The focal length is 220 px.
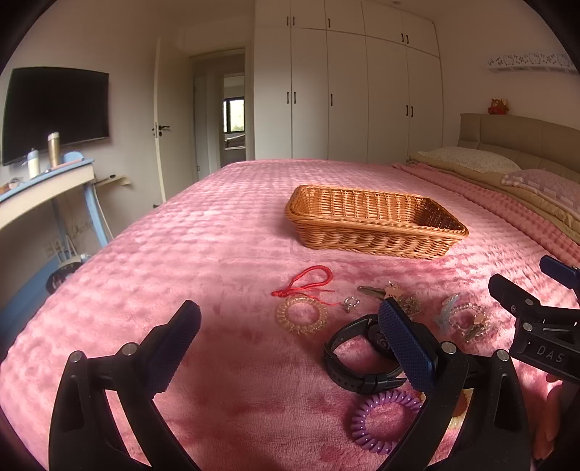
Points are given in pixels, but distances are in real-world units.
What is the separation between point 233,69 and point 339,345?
13.198ft

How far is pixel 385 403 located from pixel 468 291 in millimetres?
208

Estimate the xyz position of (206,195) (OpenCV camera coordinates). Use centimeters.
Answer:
(-24.4, -13.0, 61.5)

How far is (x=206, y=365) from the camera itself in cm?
15.1

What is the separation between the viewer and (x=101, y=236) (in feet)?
2.704

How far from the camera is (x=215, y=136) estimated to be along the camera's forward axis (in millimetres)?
3439

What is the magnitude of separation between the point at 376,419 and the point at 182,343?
13.5 centimetres

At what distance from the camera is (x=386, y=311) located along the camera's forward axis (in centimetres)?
9.7

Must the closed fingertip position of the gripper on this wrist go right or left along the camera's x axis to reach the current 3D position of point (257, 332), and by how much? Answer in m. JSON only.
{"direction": "left", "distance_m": 0.029}

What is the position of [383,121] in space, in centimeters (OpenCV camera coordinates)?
(94.5, -119.8, 188.7)

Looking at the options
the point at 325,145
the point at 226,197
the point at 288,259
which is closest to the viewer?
the point at 288,259

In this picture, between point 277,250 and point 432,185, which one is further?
point 432,185

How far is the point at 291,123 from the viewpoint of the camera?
191.0 centimetres

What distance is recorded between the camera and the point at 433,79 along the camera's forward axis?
5.260ft

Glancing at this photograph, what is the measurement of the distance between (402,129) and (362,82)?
25.11 inches

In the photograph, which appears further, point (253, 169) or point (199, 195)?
point (253, 169)

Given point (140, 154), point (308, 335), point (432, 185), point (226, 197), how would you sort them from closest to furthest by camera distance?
point (308, 335) < point (226, 197) < point (432, 185) < point (140, 154)

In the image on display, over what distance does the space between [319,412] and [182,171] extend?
2.798 metres

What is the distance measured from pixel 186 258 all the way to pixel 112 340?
6.52 inches

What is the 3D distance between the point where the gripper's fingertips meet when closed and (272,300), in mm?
104

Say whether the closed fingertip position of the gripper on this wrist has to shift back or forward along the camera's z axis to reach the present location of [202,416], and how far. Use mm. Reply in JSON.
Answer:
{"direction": "back", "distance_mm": 21}

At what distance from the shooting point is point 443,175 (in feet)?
3.375

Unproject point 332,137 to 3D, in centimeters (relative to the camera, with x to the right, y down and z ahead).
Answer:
(41.7, -99.1, 197.9)

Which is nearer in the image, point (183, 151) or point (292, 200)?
point (292, 200)

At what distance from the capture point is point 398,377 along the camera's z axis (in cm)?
13.2

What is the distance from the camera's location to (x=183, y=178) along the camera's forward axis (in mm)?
2453

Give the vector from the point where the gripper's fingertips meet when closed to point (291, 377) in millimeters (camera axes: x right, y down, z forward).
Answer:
(2, 69, 16)
